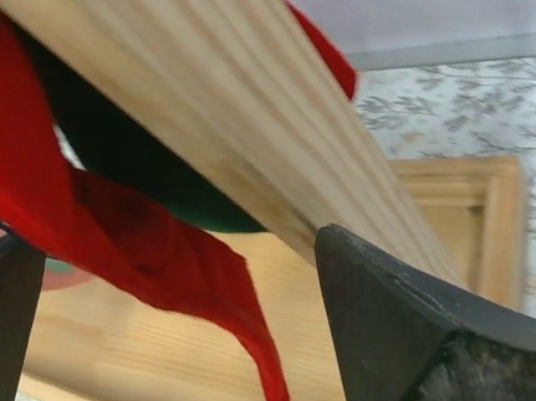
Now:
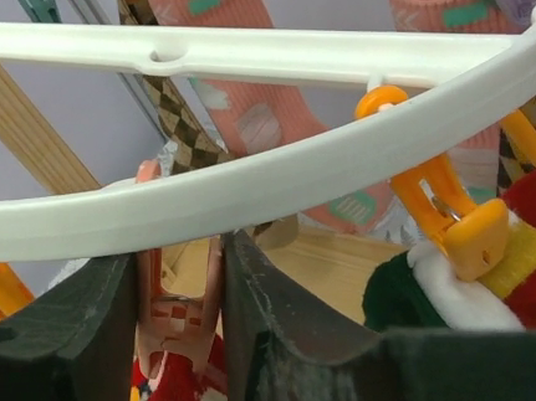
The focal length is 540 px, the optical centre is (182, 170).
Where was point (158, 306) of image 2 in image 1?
moved
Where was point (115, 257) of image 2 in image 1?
on the gripper
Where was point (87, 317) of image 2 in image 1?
on the gripper
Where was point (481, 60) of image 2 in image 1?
out of view
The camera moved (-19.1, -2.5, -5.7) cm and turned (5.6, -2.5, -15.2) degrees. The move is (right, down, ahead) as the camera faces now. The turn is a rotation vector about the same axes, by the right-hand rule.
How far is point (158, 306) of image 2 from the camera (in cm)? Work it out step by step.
Same point in image 1: it moved, so can't triangulate
Depth ≈ 13.0 cm
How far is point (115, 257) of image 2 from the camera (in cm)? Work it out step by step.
Same point in image 1: it moves with the camera, so can't triangulate
Depth ≈ 11.2 cm
